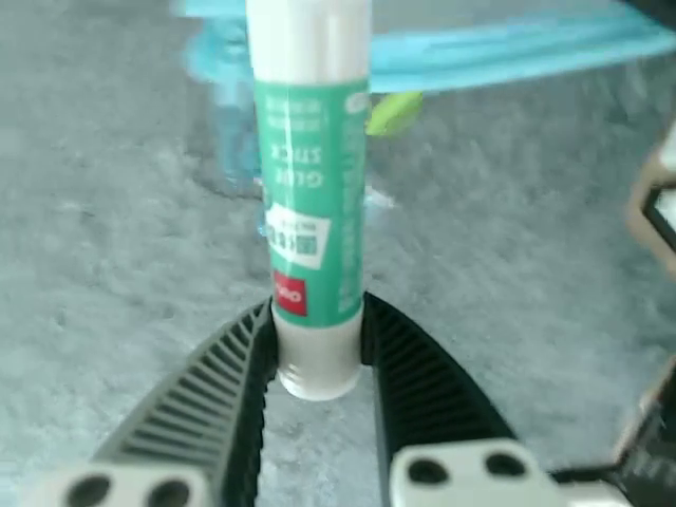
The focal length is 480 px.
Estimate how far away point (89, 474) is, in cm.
7.1
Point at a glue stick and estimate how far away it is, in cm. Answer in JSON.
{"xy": [308, 44], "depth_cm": 7.6}
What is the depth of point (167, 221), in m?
0.276
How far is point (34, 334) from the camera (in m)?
0.300
